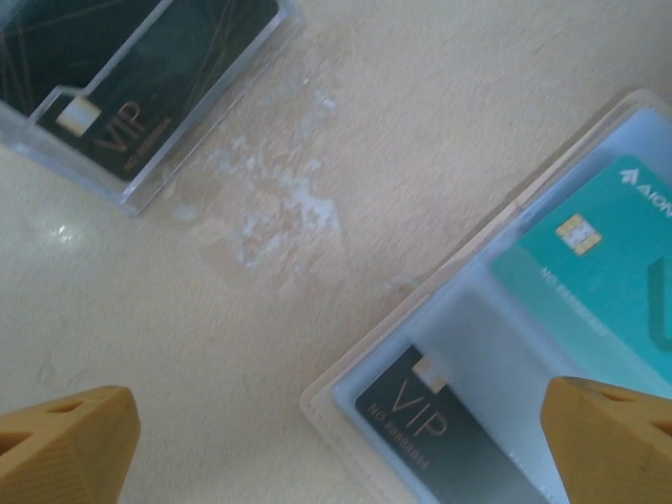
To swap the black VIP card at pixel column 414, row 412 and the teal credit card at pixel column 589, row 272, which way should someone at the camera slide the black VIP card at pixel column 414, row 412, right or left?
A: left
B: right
B
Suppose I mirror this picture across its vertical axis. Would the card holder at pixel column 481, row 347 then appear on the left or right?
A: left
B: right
A
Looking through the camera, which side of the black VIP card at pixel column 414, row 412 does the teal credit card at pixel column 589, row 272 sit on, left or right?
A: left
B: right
B
